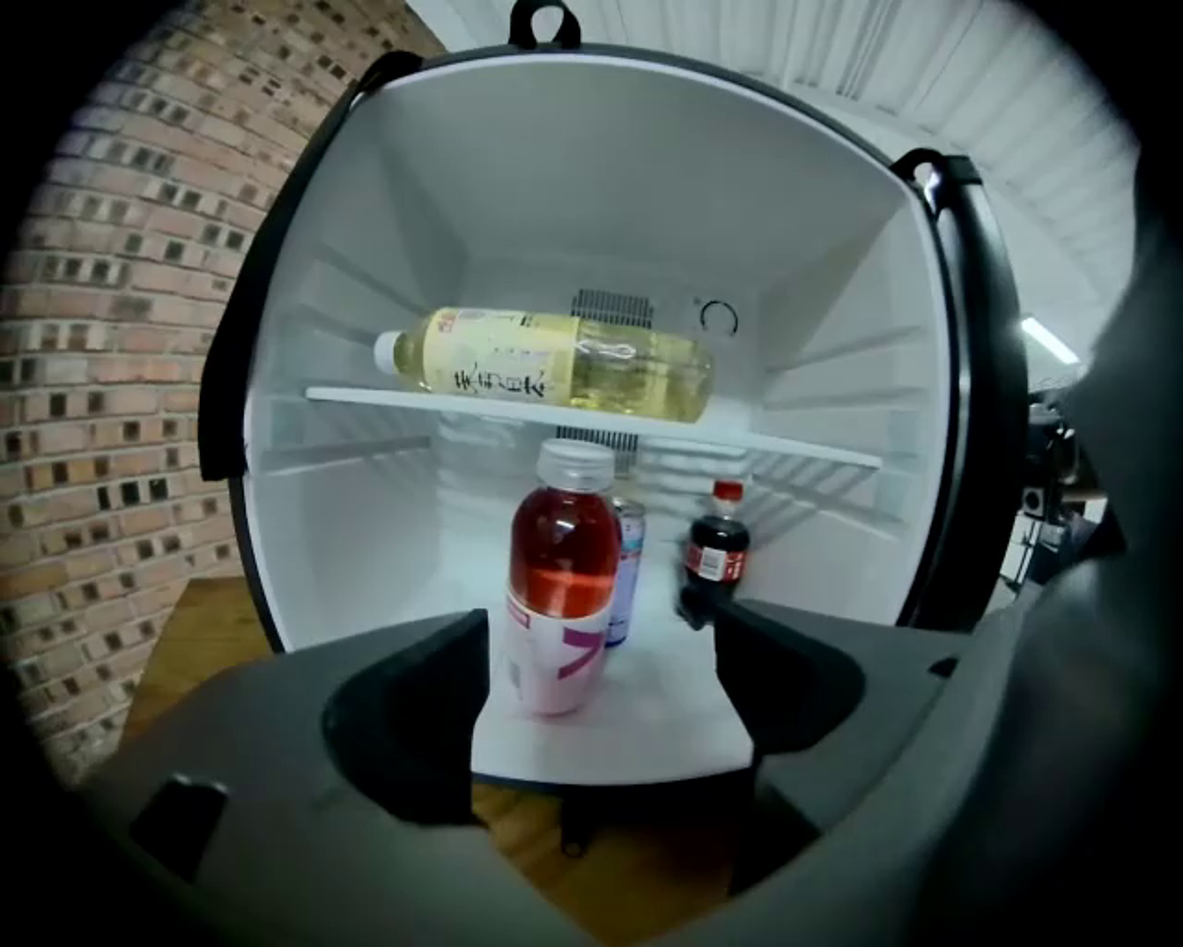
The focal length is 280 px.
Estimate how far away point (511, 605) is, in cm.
15.0
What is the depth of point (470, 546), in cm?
31.3
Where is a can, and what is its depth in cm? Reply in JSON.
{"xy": [629, 572], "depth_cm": 23.4}
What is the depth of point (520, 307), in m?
0.278
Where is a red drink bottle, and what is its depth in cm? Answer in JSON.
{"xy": [561, 602], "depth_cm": 13.9}
